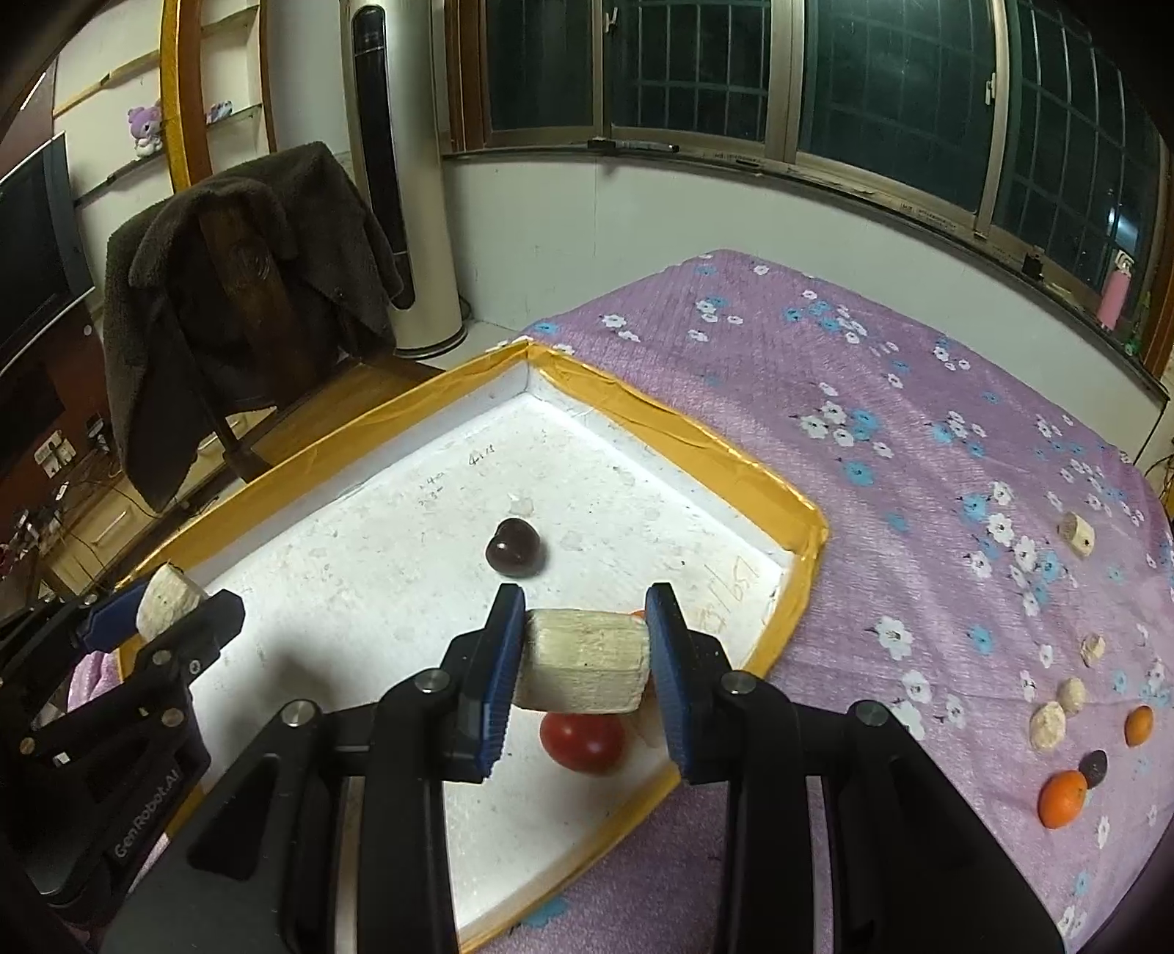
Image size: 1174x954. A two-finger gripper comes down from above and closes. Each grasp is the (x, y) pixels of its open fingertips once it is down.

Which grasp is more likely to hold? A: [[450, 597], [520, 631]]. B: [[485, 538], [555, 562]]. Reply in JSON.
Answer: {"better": "B", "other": "misses"}

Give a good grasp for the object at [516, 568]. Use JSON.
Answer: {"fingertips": [[467, 561], [563, 547]]}

